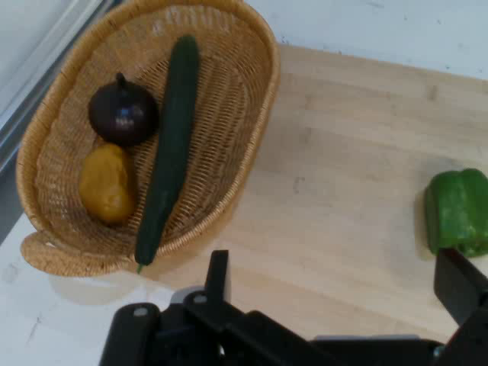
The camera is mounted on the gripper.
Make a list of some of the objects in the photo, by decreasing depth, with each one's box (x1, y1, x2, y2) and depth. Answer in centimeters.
brown wicker basket: [17, 0, 280, 276]; 60.9 cm
yellow potato: [79, 143, 136, 224]; 50.9 cm
wooden cutting board: [143, 47, 488, 342]; 50.7 cm
green cucumber: [135, 36, 200, 271]; 48.7 cm
green bell pepper: [425, 169, 488, 257]; 44.7 cm

